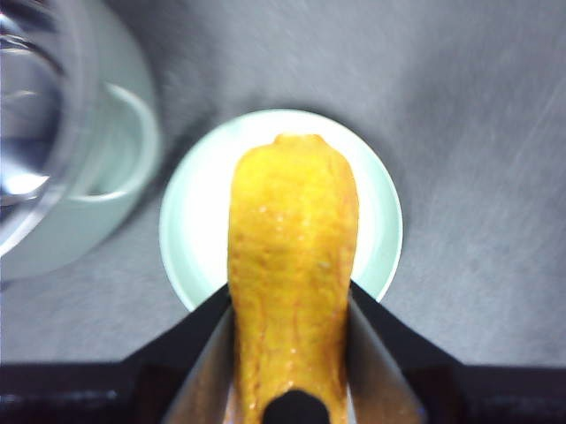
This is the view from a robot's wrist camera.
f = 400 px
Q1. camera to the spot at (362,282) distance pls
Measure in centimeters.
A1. 34.7

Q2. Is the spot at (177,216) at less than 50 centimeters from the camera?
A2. yes

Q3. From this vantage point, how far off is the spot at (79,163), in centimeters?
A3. 22.4

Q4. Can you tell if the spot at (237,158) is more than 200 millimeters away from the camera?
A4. yes

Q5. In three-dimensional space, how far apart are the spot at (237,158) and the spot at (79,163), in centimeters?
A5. 14.0

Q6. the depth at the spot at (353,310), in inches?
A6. 4.2

